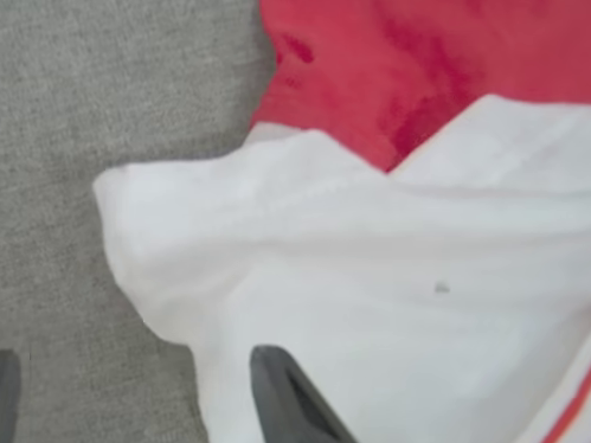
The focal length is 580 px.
the spot at pixel (79,10) camera depth ... 16.0 cm.
the spot at pixel (55,398) or the spot at pixel (416,270) farther away ... The spot at pixel (416,270).
the spot at pixel (578,429) camera range ... 14.9 cm.
Distance (the spot at pixel (578,429), the spot at pixel (179,63)) ... 13.4 cm.
